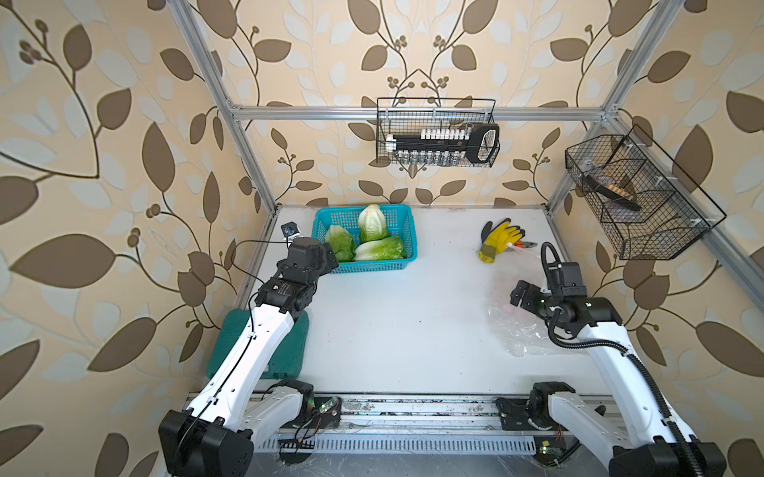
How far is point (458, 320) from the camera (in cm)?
90.9
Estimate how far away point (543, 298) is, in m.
0.676
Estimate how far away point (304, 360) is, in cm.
85.2
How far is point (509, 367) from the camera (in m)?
0.839
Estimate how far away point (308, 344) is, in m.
0.878
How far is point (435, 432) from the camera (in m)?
0.727
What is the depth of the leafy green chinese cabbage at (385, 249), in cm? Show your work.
Actual size ≈ 12.9 cm
Endpoints: (366, 252), (404, 246)
Size in pixels = √((404 - 366)² + (252 - 246)²) = 38 px
Focal length ≈ 290 px
Depth = focal length · actual size / size in pixels = 290 · 12.9 / 38 = 98.4 cm
